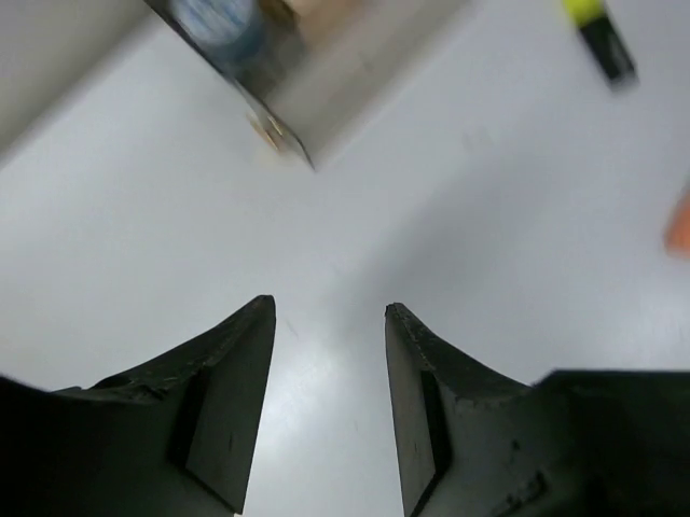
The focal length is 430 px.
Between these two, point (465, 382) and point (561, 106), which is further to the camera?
point (561, 106)

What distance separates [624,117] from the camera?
37.9 centimetres

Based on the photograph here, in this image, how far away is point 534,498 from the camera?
4.0 cm

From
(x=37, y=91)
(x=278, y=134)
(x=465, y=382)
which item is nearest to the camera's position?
(x=465, y=382)

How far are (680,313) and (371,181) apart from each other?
0.289 metres

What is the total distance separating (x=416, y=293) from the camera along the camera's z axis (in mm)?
375

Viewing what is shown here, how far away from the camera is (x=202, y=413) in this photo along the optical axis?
79 millimetres

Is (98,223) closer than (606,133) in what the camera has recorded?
No

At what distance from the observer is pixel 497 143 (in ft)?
1.262

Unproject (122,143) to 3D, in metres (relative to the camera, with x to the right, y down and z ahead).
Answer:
(-0.217, -0.116, 0.410)

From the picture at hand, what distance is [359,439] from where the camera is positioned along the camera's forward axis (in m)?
0.364

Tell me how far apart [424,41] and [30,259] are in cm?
43.1

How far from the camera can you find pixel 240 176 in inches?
15.68

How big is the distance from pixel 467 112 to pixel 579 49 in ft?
0.396

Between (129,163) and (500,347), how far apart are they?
0.385 metres

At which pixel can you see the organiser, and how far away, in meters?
(323, 87), 0.401 meters

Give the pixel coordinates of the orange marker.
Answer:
(679, 226)

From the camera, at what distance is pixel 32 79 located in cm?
39.8

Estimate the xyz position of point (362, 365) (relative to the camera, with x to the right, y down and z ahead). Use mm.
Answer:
(16, 90, 371)

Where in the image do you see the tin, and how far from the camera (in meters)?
(222,21), 0.335 meters

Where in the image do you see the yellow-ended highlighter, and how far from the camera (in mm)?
[597, 31], 375 mm
